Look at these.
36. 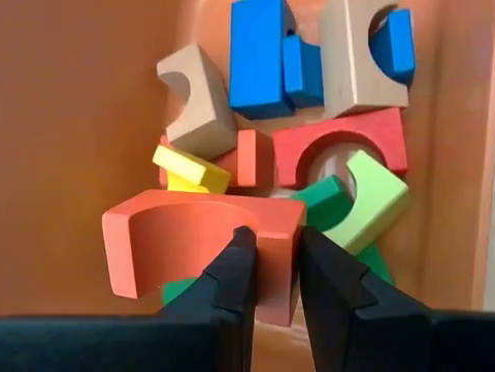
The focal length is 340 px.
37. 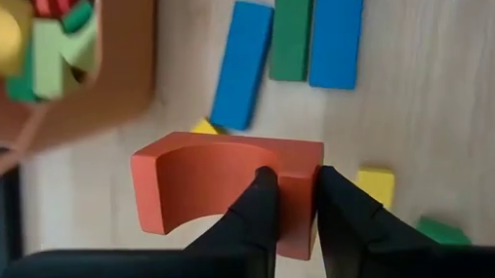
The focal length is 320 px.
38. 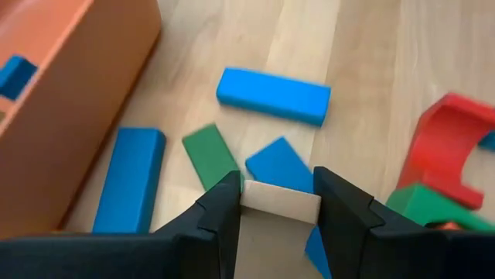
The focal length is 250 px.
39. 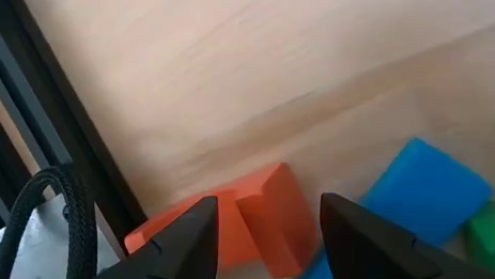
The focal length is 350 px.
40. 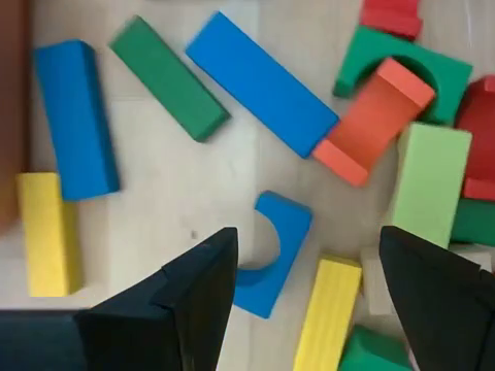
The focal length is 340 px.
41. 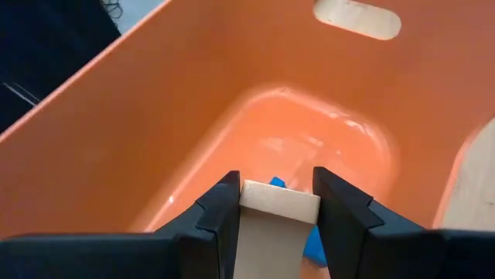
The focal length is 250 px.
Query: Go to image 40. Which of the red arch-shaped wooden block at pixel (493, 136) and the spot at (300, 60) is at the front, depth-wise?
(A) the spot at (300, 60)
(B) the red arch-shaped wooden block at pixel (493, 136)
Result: B
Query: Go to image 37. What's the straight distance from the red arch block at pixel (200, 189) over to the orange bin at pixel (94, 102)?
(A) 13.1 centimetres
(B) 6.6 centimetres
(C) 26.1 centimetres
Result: A
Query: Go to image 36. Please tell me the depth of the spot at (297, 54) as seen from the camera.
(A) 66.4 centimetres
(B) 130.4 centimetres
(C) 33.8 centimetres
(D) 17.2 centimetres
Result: D
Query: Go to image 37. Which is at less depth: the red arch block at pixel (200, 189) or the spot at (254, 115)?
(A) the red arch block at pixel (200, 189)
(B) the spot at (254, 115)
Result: A
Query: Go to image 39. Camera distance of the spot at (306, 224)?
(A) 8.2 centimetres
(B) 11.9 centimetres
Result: B
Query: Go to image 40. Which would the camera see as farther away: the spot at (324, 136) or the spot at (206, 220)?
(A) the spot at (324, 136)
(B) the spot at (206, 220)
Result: B
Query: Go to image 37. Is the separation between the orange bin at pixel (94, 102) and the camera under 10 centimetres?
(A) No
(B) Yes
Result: A
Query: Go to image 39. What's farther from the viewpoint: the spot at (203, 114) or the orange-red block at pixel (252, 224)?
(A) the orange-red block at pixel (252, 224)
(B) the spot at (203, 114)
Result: B
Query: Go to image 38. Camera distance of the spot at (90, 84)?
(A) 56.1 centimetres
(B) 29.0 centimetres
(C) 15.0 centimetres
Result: C
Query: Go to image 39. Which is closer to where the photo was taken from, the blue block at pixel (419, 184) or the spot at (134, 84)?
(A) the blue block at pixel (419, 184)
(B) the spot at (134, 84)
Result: A
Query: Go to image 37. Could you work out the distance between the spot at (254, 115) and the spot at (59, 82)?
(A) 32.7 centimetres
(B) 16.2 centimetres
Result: B
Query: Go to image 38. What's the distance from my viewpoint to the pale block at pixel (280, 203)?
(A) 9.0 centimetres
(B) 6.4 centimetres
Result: A
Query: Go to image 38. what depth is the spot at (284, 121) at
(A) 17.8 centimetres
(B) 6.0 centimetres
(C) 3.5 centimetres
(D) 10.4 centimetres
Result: A
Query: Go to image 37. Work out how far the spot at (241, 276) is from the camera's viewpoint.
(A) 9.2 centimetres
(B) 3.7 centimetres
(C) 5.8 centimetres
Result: B
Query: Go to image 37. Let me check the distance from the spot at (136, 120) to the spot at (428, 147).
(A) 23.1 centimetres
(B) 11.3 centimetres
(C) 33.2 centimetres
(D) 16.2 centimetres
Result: A
